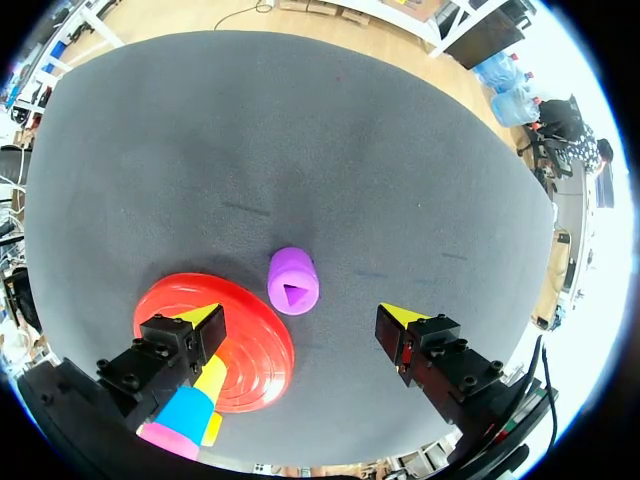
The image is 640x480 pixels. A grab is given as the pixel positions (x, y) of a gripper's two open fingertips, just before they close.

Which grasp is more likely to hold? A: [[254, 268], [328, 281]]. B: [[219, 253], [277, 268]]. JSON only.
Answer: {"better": "A", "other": "finger_hits_object"}

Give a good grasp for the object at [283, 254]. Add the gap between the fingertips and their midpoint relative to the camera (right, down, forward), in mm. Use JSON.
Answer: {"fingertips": [[256, 277], [327, 272]], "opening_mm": 52, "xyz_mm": [-11, 30, 149]}

